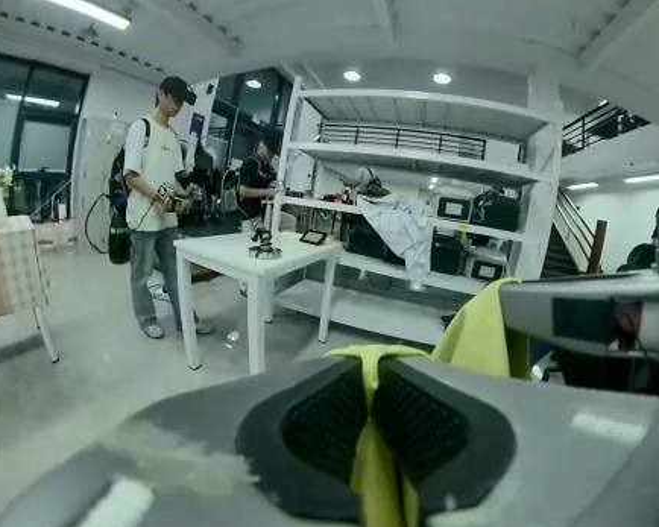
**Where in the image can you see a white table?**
<252, 260>

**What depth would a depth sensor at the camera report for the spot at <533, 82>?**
3.9 ft

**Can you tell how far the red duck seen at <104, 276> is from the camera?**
This photo doesn't show any red duck.

